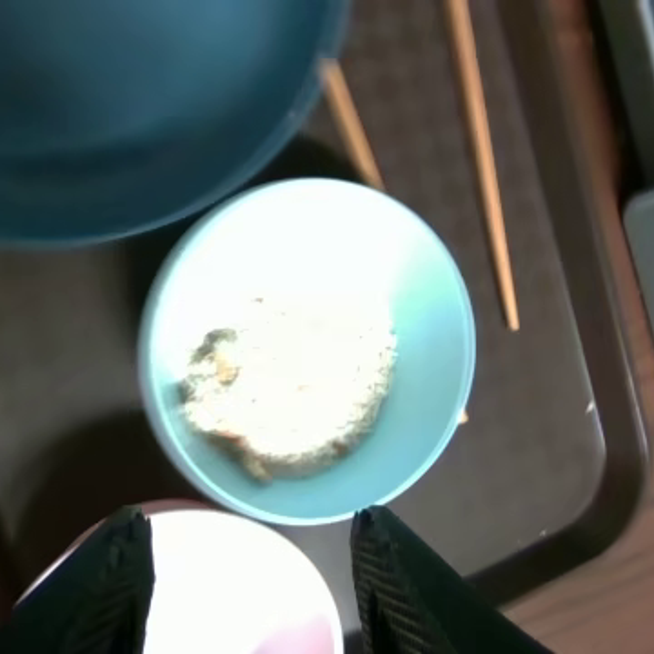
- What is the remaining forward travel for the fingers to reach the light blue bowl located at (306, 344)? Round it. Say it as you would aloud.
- fourteen centimetres
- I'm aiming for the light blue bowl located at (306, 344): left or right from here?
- right
